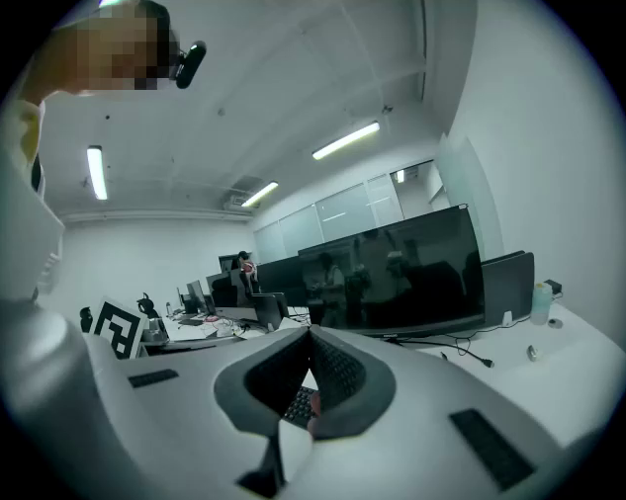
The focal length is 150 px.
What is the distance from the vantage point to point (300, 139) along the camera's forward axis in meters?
2.68

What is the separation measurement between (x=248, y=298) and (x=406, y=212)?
291.5 centimetres

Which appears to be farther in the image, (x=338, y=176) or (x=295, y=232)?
(x=295, y=232)

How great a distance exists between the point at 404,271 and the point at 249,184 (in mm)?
4353

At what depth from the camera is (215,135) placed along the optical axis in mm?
1886

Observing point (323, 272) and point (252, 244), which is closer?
point (323, 272)

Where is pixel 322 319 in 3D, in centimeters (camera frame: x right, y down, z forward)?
(3.7, 26.1, 52.8)

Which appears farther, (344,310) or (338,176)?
(338,176)

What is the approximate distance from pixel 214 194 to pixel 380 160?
13.481ft

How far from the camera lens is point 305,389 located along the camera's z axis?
0.38 metres

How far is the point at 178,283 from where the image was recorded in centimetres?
271.9

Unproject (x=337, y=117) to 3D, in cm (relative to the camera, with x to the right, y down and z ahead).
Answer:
(45.8, -245.3, 221.8)

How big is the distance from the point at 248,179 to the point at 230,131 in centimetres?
160.6

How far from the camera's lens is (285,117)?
6.761ft

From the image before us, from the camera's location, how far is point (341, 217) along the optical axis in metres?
2.98

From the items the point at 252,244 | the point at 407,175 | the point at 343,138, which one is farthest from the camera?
the point at 252,244

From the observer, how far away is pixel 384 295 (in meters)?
0.42

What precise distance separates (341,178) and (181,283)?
14.068 ft

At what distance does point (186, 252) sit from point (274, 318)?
3574 millimetres

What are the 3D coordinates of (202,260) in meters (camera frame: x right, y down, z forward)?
(-2.813, 0.254, 3.285)

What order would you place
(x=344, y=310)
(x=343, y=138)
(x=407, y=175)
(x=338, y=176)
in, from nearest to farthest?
(x=344, y=310)
(x=343, y=138)
(x=407, y=175)
(x=338, y=176)

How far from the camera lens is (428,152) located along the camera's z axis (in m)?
1.97

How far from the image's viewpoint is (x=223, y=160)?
2.58 m
